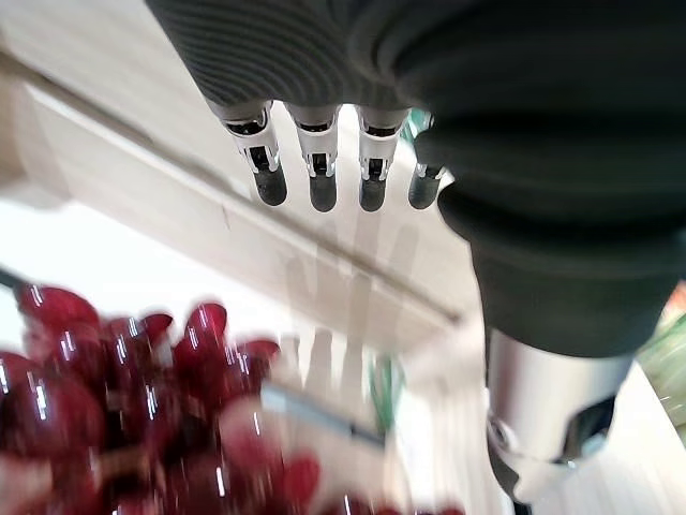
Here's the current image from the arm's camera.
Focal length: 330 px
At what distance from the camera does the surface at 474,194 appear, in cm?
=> Depth: 6.1 centimetres.
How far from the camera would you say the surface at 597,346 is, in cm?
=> That's 6.1 centimetres.
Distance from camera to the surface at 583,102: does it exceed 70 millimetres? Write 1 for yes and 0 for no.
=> 0
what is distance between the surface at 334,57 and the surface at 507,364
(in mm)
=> Close to 69 millimetres.
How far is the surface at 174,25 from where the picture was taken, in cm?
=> Around 6.3 centimetres.
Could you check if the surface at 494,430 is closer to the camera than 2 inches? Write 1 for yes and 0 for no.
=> 0
